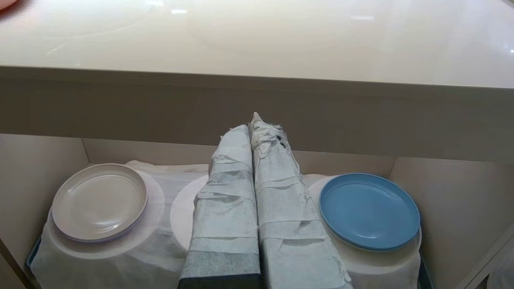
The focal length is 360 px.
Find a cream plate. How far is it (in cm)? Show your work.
Location: (100, 211)
Endpoints: (65, 237), (133, 169)
Size in pixels = sqrt((133 - 65)^2 + (237 - 169)^2) = 96 px
Physical size ≈ 19.1 cm
Distance from the camera = focal length * physical size / size in pixels = 360 * 19.1 / 96 = 71.6 cm
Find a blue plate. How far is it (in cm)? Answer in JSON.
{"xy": [369, 211], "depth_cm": 73.8}
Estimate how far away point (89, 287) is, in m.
0.682
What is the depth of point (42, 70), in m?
0.364
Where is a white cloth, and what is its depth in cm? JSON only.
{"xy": [107, 280], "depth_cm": 67.5}
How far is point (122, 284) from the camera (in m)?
0.675
